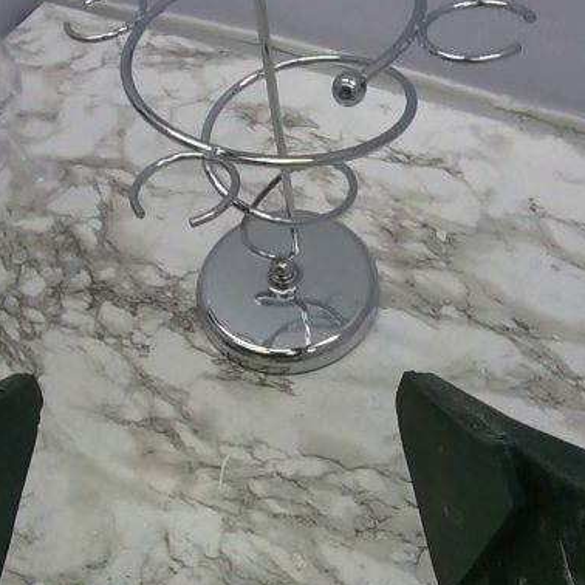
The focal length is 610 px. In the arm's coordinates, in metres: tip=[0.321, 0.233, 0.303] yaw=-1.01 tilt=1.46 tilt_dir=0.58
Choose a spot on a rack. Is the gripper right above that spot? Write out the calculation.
Rack: pixel (290, 291)
Where the gripper would land: (300, 580)
Offset right in the picture ≈ 0.006 m
Offset up in the picture ≈ 0.203 m
Picture right, in the arm's axes = (cos(yaw), sin(yaw)) = (cos(-1.01), sin(-1.01)) = (0.532, -0.847)
Picture up, in the arm's axes = (-sin(yaw), cos(yaw)) = (0.847, 0.532)
Move = offset right × picture right + offset up × picture up = 0.006 × (0.532, -0.847) + 0.203 × (0.847, 0.532) = (0.175, 0.103) m
Target = tip + move = (0.321, 0.233) + (0.175, 0.103) = (0.496, 0.336) m
Distance to move = √(0.175² + 0.103²) = 0.203 m
Lined up (within 0.02 m)? 0.203 ≥ 0.02, so no
